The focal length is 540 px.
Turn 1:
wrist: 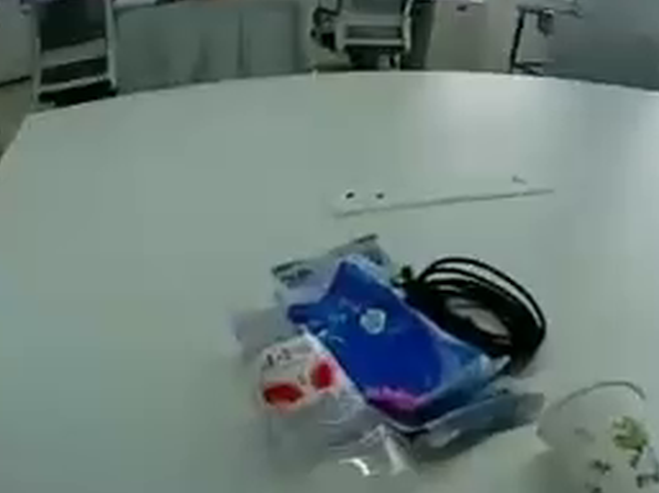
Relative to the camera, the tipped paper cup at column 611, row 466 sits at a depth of 0.235 m.
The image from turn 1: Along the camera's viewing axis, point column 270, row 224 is 0.550 m out.
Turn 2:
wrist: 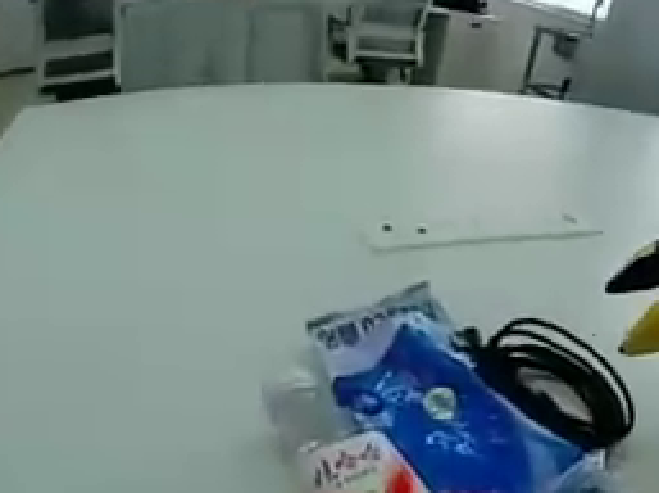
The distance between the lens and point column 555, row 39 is 2.887 m.
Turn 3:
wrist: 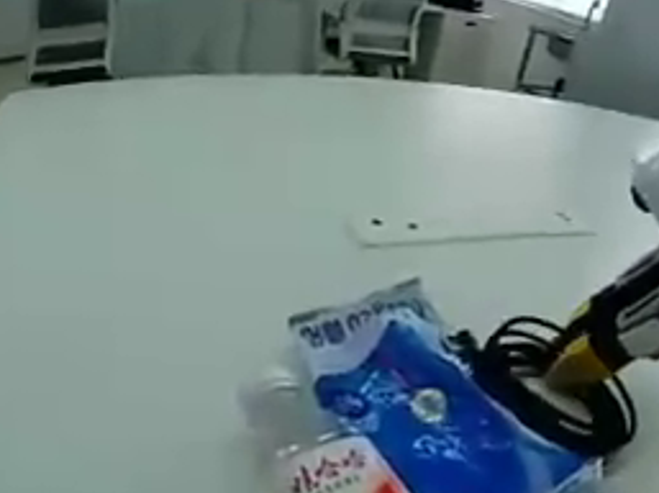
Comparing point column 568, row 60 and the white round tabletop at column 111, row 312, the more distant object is point column 568, row 60.
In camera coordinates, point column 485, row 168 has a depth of 0.673 m.
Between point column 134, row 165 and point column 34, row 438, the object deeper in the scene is point column 134, row 165.
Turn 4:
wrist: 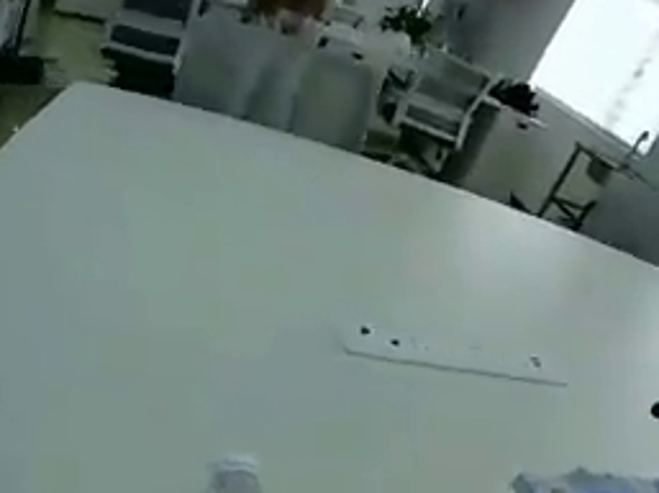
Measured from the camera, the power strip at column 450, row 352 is 0.568 m away.
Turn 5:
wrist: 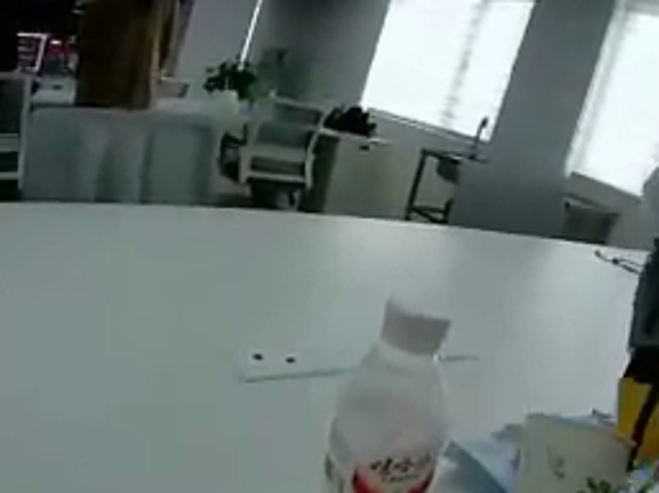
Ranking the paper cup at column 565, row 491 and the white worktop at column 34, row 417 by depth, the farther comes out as the white worktop.
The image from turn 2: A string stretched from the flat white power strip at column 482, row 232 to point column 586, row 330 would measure 0.164 m.
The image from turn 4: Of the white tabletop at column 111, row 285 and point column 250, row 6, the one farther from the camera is point column 250, row 6.
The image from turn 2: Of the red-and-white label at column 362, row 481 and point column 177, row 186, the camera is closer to the red-and-white label at column 362, row 481.
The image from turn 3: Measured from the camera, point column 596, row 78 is 2.962 m away.
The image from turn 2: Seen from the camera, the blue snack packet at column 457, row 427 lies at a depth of 0.268 m.
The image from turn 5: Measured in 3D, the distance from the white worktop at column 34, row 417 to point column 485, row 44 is 3.827 m.
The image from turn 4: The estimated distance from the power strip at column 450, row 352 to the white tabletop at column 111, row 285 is 0.358 m.
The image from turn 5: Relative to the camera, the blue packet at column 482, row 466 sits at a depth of 0.375 m.
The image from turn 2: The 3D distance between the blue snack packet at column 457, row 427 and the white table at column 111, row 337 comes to 0.248 m.
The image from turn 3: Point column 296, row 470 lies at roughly 0.203 m from the camera.
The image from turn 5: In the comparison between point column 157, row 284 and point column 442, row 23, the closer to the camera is point column 157, row 284.
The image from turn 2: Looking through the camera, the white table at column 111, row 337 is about 0.364 m away.
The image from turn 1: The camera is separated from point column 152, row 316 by 0.427 m.
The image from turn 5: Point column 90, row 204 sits 0.946 m from the camera.
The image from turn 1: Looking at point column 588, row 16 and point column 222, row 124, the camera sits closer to point column 222, row 124.
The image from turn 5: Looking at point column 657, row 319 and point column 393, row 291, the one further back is point column 393, row 291.
